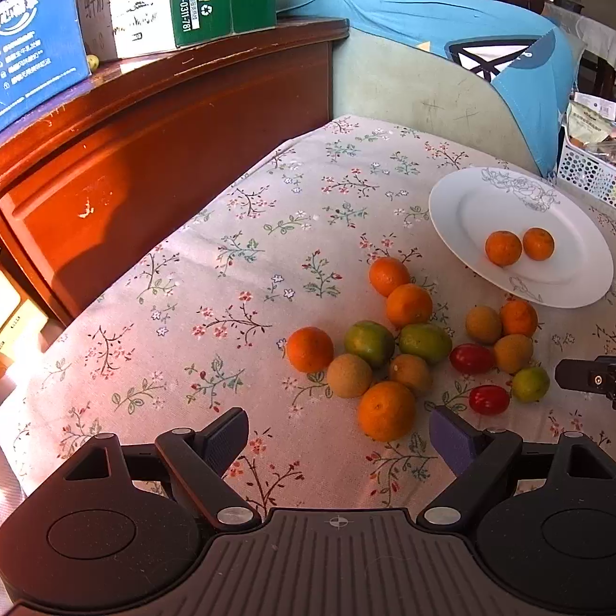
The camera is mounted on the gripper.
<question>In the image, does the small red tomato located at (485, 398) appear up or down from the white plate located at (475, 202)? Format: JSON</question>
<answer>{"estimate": "down"}</answer>
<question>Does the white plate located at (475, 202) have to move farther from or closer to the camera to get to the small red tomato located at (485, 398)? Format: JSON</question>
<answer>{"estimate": "closer"}</answer>
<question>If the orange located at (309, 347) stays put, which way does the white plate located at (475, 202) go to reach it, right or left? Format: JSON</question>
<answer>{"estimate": "left"}</answer>
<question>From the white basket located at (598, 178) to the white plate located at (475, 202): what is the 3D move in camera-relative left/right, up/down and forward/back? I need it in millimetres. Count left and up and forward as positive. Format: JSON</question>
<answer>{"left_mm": 781, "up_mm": -401, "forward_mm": -594}</answer>
